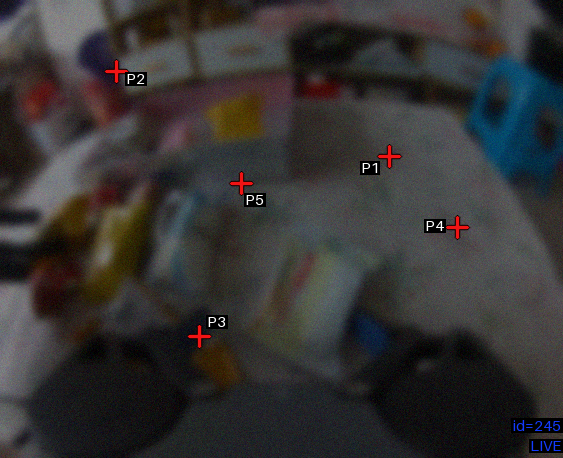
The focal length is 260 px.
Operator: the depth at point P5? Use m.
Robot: roughly 0.225m
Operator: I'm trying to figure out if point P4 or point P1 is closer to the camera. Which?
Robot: point P4
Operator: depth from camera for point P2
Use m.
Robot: roughly 0.870m
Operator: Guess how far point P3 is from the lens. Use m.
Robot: roughly 0.112m
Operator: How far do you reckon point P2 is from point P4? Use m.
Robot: roughly 1.465m
